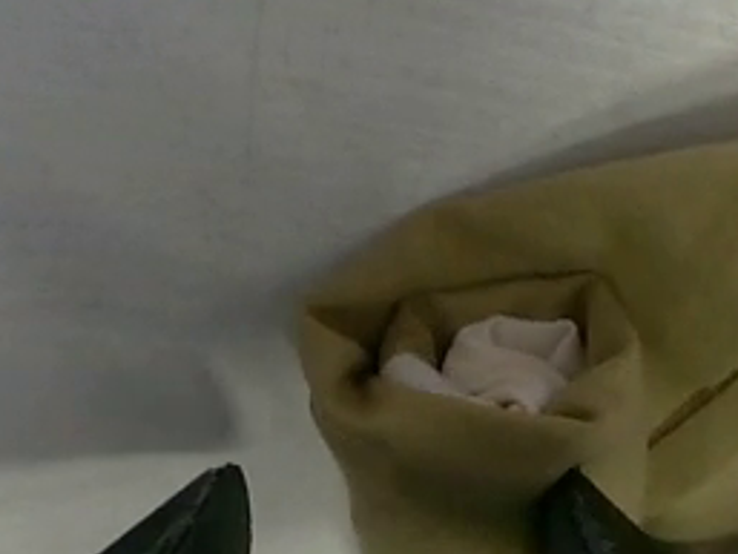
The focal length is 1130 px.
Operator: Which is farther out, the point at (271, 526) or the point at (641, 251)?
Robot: The point at (271, 526)
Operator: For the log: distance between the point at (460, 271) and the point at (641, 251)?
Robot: 0.025 meters
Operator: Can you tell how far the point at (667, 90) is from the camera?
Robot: 0.141 meters
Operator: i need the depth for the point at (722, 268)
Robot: 0.152 meters
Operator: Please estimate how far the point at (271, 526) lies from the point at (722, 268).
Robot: 0.079 meters
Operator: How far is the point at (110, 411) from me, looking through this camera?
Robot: 0.149 meters
